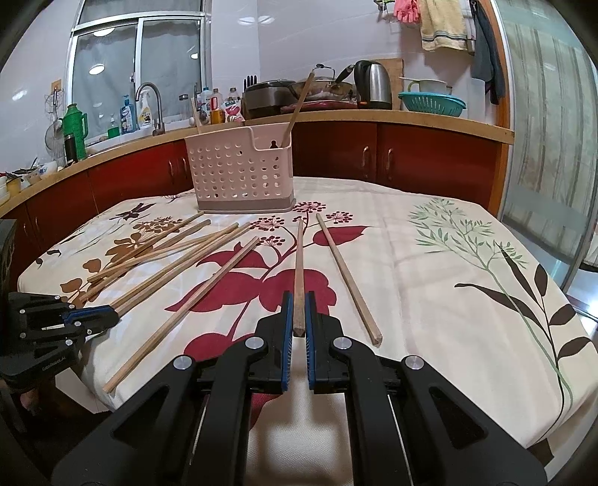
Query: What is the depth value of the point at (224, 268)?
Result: About 23.7cm.
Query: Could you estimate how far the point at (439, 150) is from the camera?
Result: About 52.6cm.
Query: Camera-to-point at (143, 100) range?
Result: About 104.6cm.
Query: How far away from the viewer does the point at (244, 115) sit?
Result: About 124.6cm.
